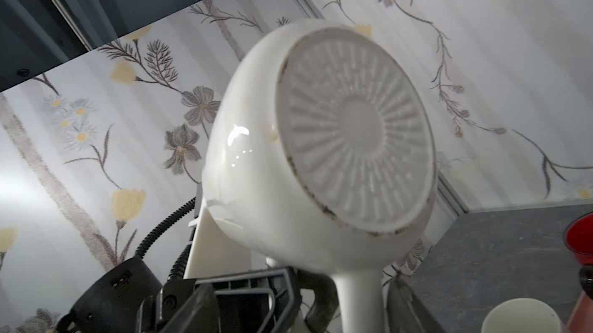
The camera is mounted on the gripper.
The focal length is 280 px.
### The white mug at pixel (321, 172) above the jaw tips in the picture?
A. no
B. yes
B

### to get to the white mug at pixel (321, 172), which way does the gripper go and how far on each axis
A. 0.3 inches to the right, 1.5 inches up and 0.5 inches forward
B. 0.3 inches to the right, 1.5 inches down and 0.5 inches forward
A

